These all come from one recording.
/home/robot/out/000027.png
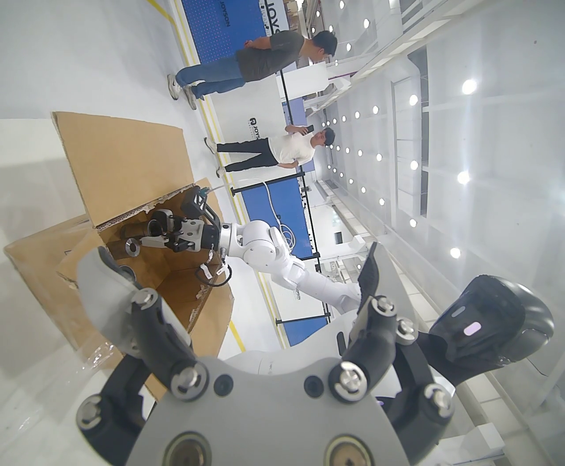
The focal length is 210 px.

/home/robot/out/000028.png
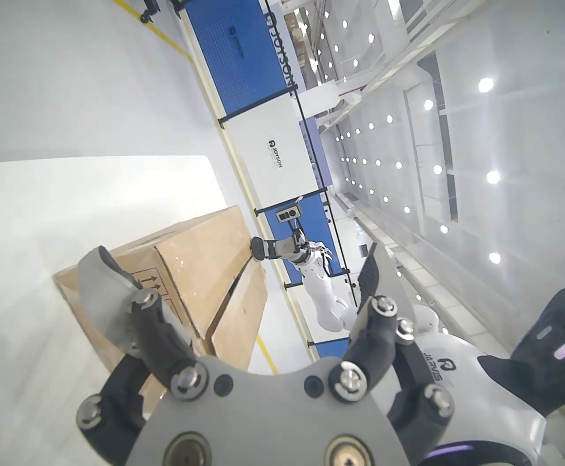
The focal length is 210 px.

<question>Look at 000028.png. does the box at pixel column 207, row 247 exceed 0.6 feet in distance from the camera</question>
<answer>yes</answer>
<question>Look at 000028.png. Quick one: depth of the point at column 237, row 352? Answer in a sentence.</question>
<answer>Seen from the camera, the point at column 237, row 352 lies at a depth of 1 foot.</answer>
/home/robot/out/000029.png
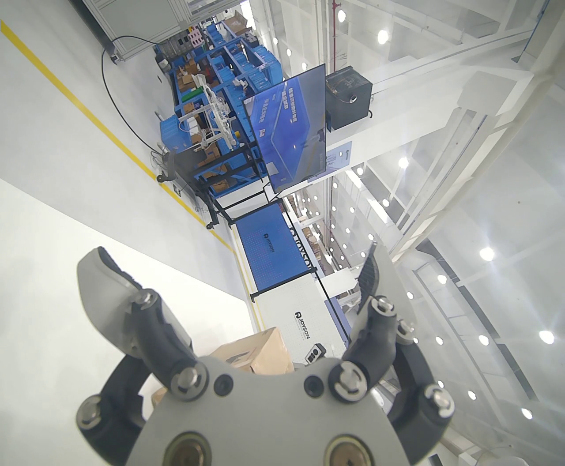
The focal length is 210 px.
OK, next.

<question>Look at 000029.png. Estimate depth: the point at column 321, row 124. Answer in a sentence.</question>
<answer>The distance between the lens and the point at column 321, row 124 is 8 feet.</answer>
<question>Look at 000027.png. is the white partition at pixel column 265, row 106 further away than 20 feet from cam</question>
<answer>no</answer>
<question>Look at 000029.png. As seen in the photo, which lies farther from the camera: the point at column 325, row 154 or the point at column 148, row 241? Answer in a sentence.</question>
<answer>Of the point at column 325, row 154 and the point at column 148, row 241, the camera is farther from the point at column 325, row 154.</answer>
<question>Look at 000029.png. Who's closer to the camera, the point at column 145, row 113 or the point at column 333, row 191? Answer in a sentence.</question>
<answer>Comparing how far the point at column 145, row 113 and the point at column 333, row 191 are from the camera, the nearer is the point at column 145, row 113.</answer>
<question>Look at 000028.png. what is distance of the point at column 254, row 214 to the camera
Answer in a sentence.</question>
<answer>The point at column 254, row 214 appears at a camera distance of 11 feet.</answer>
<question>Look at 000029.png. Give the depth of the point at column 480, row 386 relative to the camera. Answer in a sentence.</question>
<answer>From the lens, the point at column 480, row 386 is about 16 feet away.</answer>
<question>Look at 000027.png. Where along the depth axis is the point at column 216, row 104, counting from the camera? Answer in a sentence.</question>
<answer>The z-distance from the camera to the point at column 216, row 104 is 9 feet.</answer>
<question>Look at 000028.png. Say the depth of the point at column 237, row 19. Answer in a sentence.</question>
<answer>The point at column 237, row 19 lies at roughly 8 feet from the camera.</answer>
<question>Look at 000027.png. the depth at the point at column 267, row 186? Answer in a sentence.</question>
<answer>The distance from the camera to the point at column 267, row 186 is 10 feet.</answer>
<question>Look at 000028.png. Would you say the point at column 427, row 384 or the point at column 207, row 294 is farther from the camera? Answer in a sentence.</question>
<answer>Between the point at column 427, row 384 and the point at column 207, row 294, the one lying at greater depth is the point at column 207, row 294.</answer>
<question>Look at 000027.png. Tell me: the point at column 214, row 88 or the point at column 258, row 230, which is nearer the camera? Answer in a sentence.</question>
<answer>The nearer to the camera, of the point at column 214, row 88 and the point at column 258, row 230, is the point at column 258, row 230.</answer>
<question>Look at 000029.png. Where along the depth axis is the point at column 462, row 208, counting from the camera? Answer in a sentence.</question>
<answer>The point at column 462, row 208 is at a depth of 15 feet.</answer>
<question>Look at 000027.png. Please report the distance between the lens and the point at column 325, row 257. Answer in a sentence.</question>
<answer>Relative to the camera, the point at column 325, row 257 sits at a depth of 19 feet.</answer>
